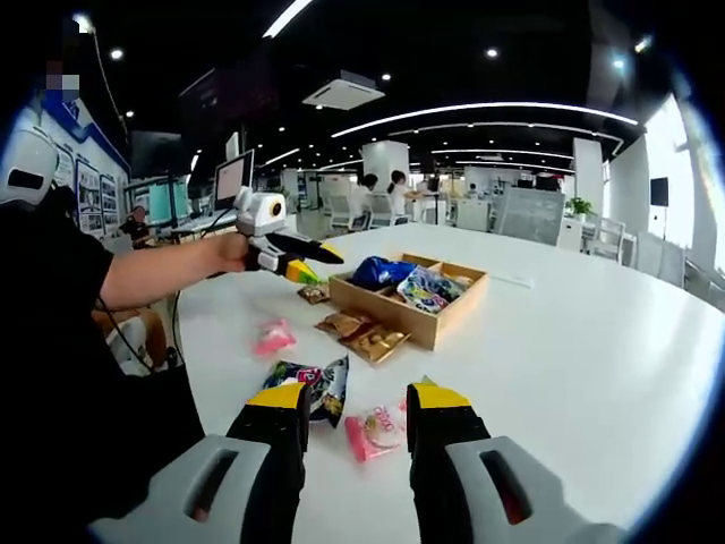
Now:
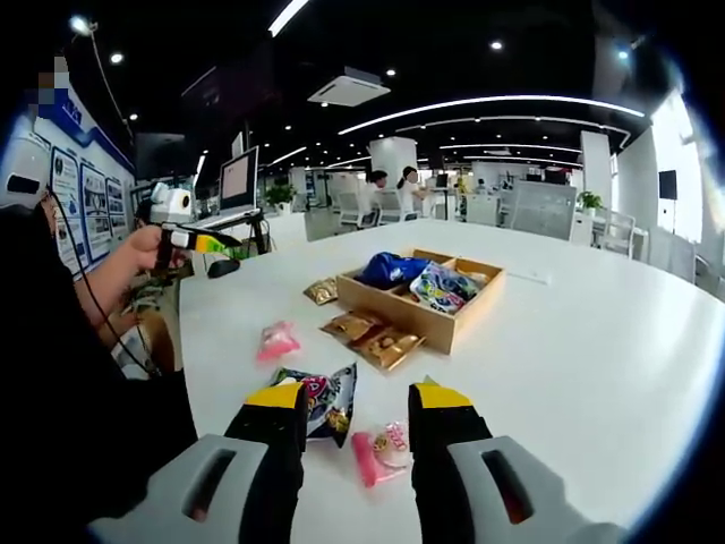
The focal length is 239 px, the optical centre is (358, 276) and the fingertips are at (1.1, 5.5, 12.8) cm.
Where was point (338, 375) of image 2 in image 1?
[331, 366]
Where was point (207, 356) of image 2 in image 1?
[207, 351]
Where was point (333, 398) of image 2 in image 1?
[327, 385]
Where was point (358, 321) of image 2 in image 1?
[349, 319]
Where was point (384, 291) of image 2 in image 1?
[373, 292]
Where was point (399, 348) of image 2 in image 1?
[386, 344]
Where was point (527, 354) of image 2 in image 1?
[506, 351]
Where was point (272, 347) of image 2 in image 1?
[269, 342]
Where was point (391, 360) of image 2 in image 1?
[379, 354]
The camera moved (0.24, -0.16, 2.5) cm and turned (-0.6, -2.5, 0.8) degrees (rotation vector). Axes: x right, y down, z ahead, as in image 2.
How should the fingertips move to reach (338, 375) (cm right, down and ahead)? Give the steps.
Match in image 1: (331, 366)
Lens distortion: too large to triangulate
Depth by eye ≈ 19.4 cm
Right of the camera ≈ -1.8 cm
Down from the camera ≈ 8.6 cm
Offset = (right, down, depth) - fingertips = (-1.8, 8.6, 19.4) - (1.1, 5.5, 12.8) = (-2.9, 3.1, 6.6) cm
Between the fingers? no
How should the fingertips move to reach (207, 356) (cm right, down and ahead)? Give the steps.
Match in image 1: (207, 351)
Lens distortion: large, but it mostly cancels out here
With the camera's turn undone = (207, 351) rotated by (0.6, 2.5, -0.8) degrees = (223, 348)
Disparity in x = 223 - 207 = 16 px
Pixels from centre = 223 - 358 = -135 px
Depth = (focal length · move right - pixels from centre · move ahead) / disparity = (239 · 0.24 - (-135) · 2.5) / 16 = (57.36 - (-337.5)) / 16 = 394.86 / 16 = 24.7 cm
Right of the camera ≈ -19.1 cm
Down from the camera ≈ 10.1 cm
Offset = (right, down, depth) - fingertips = (-19.1, 10.1, 24.7) - (1.1, 5.5, 12.8) = (-20.2, 4.6, 11.9) cm
Between the fingers? no
